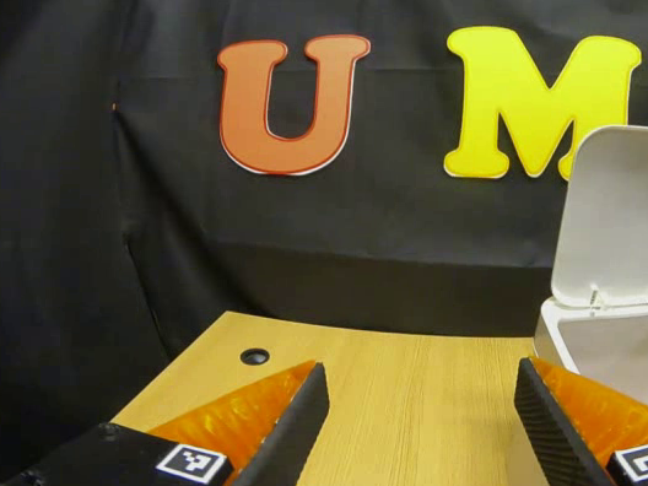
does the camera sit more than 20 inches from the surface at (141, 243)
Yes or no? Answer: Yes.
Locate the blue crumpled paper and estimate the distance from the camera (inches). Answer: I can't spot any blue crumpled paper.
